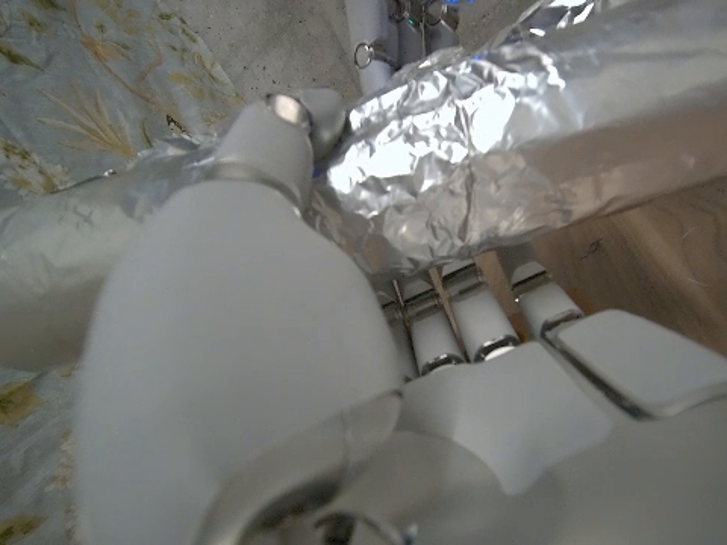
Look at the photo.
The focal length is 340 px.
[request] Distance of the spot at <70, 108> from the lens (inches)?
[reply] 18.6 inches.
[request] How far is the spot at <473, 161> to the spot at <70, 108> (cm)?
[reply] 57.1 centimeters.
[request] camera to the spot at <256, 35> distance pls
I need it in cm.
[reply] 80.1 centimeters.
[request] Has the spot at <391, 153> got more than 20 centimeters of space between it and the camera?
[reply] No.
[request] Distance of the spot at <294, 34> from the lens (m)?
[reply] 0.773 meters.
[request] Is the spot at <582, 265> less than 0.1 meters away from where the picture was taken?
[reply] No.
